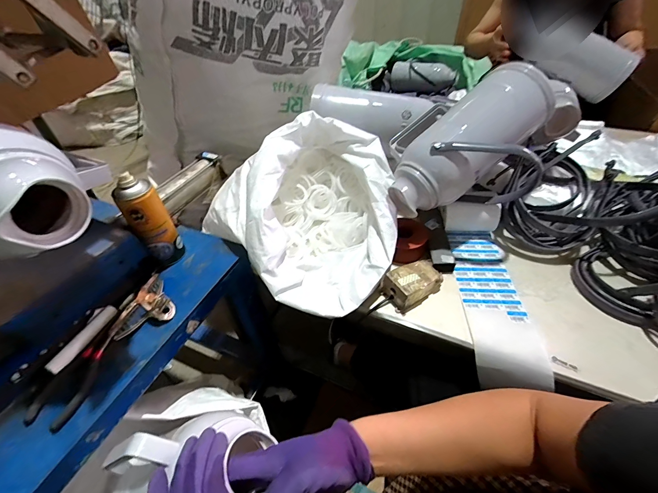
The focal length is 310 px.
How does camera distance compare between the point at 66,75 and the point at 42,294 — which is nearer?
the point at 42,294

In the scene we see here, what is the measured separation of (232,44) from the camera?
0.719m

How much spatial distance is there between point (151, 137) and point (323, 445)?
1039 millimetres

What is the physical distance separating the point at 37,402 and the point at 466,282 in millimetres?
716

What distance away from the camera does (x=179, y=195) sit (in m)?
0.684

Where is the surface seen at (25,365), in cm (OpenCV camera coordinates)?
(-44.7, 17.5, 46.2)

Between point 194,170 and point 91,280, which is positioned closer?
point 91,280

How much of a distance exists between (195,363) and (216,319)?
29.5cm

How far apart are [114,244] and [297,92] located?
0.625m

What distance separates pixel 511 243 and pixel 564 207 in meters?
0.151

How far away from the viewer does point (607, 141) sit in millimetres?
896

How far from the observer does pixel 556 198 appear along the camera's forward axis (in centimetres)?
71.8

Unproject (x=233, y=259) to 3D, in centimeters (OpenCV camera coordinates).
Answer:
(-19.1, 2.5, 62.6)

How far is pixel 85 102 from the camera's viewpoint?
2.192 metres

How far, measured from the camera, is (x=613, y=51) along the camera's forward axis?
959 millimetres

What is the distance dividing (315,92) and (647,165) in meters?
0.878

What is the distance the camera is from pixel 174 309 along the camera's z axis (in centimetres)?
53.0

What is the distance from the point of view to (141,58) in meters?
0.828

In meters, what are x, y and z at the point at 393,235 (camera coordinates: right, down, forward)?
(0.128, -0.022, 0.621)

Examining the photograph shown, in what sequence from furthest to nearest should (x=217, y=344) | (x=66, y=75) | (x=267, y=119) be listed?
(x=217, y=344)
(x=267, y=119)
(x=66, y=75)

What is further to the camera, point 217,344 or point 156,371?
point 217,344

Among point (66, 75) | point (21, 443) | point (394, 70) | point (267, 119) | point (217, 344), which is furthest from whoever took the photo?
point (394, 70)

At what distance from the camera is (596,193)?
0.694 meters
